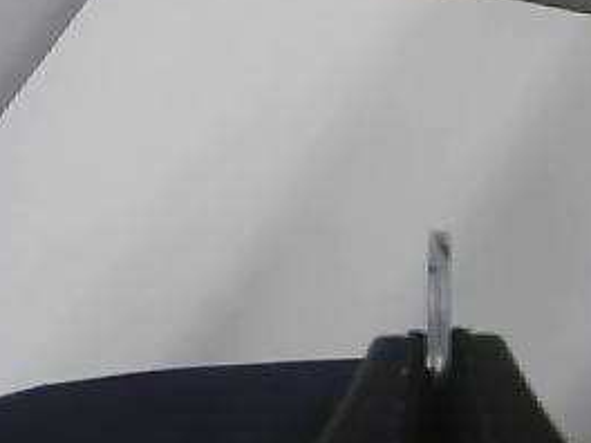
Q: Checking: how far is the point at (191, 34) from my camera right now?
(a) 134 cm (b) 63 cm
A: (b)
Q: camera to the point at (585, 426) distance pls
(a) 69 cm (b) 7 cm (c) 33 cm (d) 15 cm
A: (c)
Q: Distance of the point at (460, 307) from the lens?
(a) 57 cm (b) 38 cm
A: (b)
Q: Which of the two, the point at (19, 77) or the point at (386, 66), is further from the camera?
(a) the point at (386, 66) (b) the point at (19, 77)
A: (b)
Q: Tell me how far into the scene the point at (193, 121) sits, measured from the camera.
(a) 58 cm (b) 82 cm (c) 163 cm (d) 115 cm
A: (a)
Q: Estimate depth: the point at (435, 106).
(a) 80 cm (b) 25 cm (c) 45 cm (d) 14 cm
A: (c)
